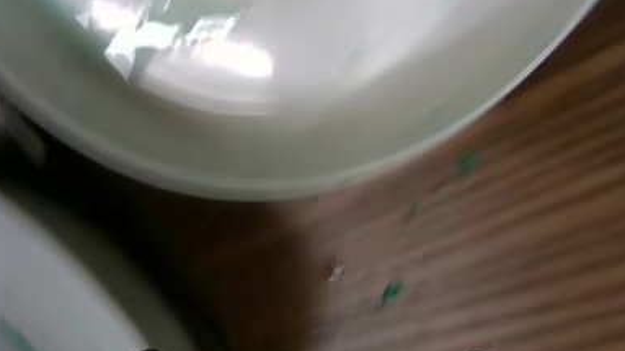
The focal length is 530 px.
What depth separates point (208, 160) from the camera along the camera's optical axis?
0.462 ft

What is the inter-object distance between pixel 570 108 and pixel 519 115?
0.01 metres

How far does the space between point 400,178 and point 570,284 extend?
0.05 m

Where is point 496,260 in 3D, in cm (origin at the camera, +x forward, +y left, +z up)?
(14.1, -4.9, -2.3)

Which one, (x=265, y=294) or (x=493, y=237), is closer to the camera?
(x=493, y=237)

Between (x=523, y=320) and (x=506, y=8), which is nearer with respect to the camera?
(x=506, y=8)

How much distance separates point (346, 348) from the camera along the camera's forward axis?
0.577 ft

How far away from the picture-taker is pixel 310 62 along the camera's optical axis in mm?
132

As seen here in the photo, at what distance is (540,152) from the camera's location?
125 millimetres

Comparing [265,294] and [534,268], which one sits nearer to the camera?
[534,268]

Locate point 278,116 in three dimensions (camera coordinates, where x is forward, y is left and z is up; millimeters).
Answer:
(139, 9, 15)

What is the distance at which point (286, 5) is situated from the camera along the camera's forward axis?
128 millimetres

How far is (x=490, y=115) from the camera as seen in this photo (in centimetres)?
12.5

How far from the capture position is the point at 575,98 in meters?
0.12

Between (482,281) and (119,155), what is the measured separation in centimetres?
10.4

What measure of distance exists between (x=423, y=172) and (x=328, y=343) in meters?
0.07

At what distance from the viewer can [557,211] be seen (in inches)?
5.09

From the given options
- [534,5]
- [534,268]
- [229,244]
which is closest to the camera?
[534,5]

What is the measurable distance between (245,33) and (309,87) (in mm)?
21

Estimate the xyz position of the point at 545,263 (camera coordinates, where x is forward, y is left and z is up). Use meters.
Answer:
(0.136, -0.060, -0.023)

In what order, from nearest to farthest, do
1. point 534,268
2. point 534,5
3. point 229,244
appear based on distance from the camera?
point 534,5
point 534,268
point 229,244

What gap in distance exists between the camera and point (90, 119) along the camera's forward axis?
144mm

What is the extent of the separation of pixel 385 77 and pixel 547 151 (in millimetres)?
42
